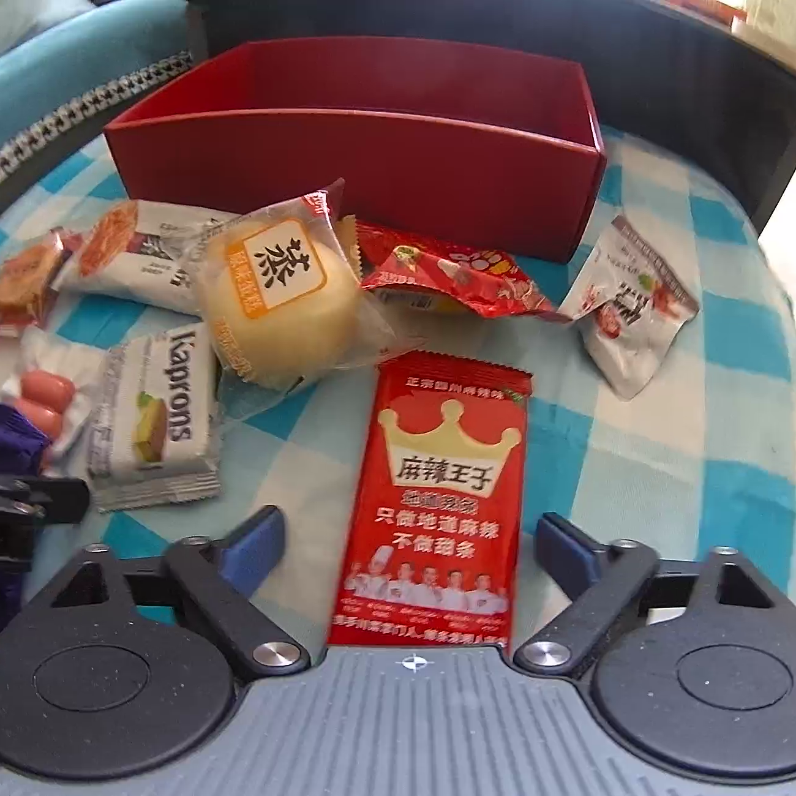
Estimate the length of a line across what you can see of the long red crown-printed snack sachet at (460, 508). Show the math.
Actual size ≈ 5.5 cm
Opposite edges: (357, 495), (521, 517)
Apparent size = √((521 - 357)² + (517 - 495)²) = 165 px
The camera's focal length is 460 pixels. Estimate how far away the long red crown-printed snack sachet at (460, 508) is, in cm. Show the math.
Depth = focal length · actual size / apparent size = 460 · 5.5 / 165 = 15.3 cm
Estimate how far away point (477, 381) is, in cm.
17.2
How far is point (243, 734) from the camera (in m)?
0.040
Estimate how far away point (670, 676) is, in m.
0.046
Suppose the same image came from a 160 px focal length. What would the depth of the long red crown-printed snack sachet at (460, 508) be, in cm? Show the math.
Depth = focal length · actual size / apparent size = 160 · 5.5 / 165 = 5.3 cm
